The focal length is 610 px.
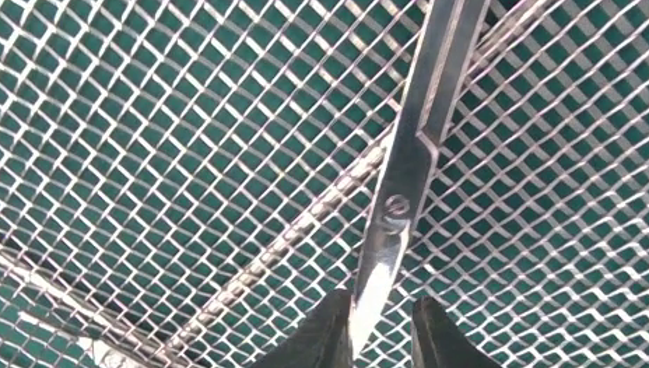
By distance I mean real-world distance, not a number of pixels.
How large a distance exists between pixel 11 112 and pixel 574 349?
15.3 centimetres

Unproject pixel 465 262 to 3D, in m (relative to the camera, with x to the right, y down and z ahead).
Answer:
(0.036, 0.020, 0.148)

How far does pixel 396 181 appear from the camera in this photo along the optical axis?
13.6cm

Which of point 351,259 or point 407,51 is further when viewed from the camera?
point 351,259

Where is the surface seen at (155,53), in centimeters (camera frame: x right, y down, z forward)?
(-3.5, -2.7, 13.5)

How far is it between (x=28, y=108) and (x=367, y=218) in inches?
3.20

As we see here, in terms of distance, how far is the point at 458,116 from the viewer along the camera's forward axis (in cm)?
13.0

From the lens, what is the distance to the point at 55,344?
0.607 ft

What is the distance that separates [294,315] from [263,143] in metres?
0.053

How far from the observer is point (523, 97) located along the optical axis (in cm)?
12.4

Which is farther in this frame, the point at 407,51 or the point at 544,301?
the point at 544,301

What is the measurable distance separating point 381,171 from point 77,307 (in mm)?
102

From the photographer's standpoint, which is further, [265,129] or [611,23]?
[265,129]

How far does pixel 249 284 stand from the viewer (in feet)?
0.540

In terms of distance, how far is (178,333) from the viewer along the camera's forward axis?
0.178 metres

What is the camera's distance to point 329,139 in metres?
0.138

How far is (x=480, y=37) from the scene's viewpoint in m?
0.120

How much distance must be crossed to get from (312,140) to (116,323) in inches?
3.44

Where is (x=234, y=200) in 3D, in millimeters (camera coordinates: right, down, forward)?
(-21, 4, 151)

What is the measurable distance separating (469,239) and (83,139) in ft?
0.310

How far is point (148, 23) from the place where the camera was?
13.1 cm
